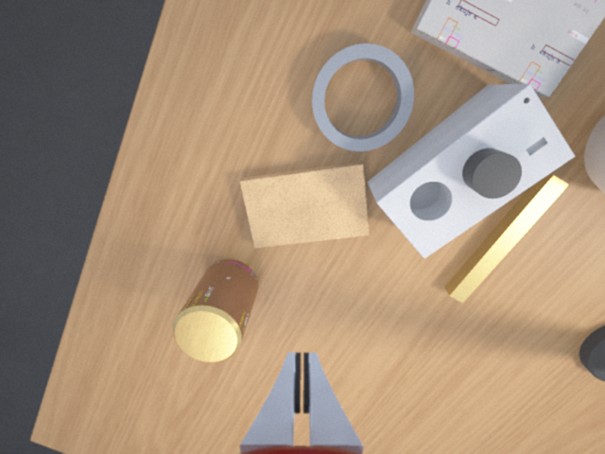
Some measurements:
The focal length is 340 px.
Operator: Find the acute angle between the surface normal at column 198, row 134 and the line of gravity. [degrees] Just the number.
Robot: 0
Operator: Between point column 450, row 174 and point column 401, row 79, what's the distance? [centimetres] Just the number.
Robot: 10
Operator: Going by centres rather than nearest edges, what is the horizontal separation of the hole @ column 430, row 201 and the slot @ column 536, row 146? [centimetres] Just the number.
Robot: 10
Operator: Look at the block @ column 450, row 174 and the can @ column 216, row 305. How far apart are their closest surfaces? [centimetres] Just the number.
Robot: 18
